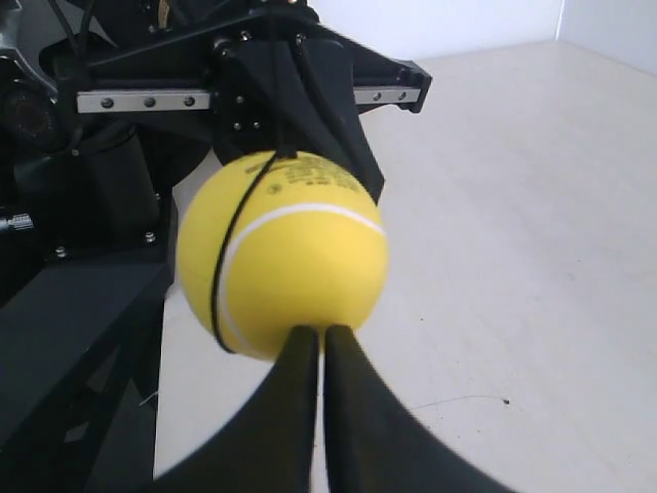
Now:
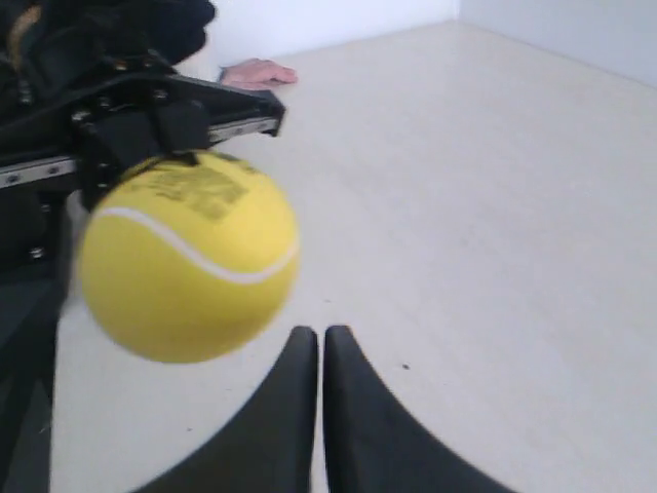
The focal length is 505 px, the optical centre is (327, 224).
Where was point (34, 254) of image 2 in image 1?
[147, 238]
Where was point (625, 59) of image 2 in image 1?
out of view
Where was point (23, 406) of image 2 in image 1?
[122, 380]
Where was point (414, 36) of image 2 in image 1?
[517, 53]
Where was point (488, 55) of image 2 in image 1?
[598, 80]
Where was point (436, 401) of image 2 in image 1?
[537, 440]
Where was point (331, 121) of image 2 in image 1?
[427, 135]
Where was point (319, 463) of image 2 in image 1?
on the gripper
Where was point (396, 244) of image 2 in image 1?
[495, 270]
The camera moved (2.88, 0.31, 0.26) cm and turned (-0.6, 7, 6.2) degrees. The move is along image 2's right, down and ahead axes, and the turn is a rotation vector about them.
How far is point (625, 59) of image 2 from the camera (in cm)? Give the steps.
In image 1: out of view, so can't triangulate
Depth ≈ 63.7 cm
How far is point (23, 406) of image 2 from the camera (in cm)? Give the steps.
In image 1: (122, 380)
Lens distortion: small
Corrected for the turn = (122, 380) rotated by (0.6, -7, -6.2) degrees = (66, 409)
Disparity in x = 66 − 23 = 43 px
Pixels from centre = 66 − 327 = -261 px
Depth = (focal length × move right − pixels from centre × move ahead) ÷ disparity = (505 × 2.88 − (-261) × 0.26) ÷ 43 = (1454.4 − (-67.86)) ÷ 43 = 1522.26 ÷ 43 = 35.4 cm
